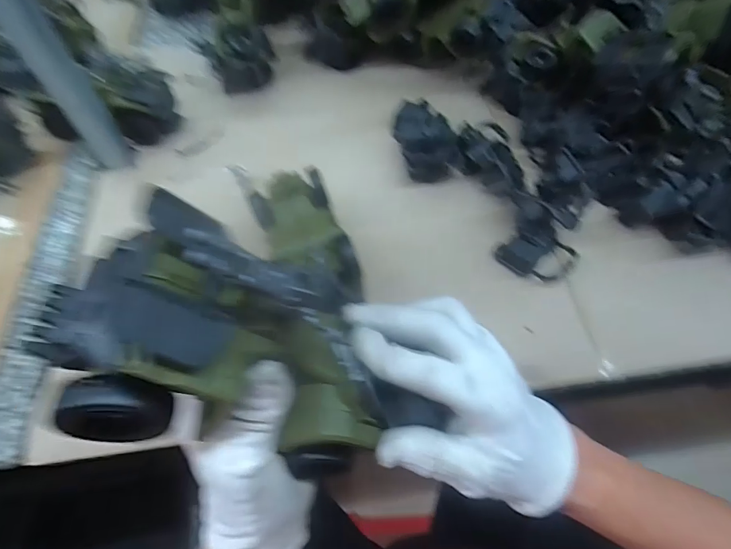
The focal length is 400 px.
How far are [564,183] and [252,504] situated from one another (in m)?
0.434

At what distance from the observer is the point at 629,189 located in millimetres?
457

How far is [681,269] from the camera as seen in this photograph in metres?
0.459

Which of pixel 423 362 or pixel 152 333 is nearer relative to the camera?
pixel 152 333

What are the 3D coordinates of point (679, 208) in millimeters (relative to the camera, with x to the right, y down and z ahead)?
(327, -68, 418)

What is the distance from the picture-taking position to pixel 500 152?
474mm

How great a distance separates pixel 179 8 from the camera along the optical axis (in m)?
0.697

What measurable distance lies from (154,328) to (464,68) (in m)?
0.597

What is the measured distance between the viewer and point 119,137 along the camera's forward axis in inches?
20.32

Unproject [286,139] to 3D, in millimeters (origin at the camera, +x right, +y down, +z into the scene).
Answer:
(-127, -216, 644)

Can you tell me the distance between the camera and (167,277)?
153 millimetres

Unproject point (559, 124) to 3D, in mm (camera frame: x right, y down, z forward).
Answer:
(231, -178, 477)

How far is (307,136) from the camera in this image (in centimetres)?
64.7

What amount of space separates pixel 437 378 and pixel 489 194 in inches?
13.47

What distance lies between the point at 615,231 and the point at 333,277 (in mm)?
354

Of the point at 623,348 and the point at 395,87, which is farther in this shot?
the point at 395,87

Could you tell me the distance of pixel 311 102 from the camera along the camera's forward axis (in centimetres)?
63.7

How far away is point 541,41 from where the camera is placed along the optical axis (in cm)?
52.8

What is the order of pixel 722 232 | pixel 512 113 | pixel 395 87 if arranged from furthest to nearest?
pixel 395 87, pixel 512 113, pixel 722 232

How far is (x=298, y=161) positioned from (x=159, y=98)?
211 mm

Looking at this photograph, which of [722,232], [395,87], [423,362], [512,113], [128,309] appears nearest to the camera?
[128,309]

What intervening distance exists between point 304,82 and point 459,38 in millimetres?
242

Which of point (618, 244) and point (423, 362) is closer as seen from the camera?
point (423, 362)
